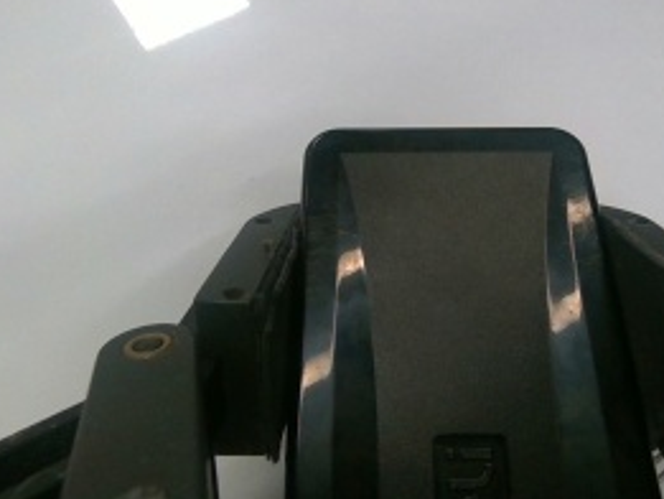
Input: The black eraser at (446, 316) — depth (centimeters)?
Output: 7.6
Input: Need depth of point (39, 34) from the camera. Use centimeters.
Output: 16.1
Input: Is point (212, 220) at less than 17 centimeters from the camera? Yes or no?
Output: Yes
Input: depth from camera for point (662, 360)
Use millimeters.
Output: 69
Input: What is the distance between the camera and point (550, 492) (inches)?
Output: 2.5
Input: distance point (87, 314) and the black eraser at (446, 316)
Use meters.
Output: 0.080
